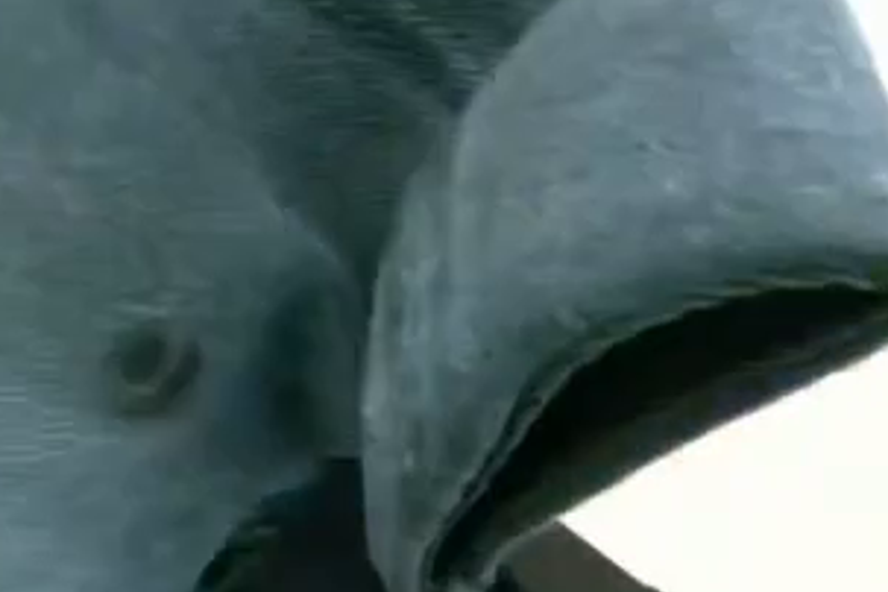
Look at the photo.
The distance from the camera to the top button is 4.3 inches.
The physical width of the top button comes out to 0.4 inches.
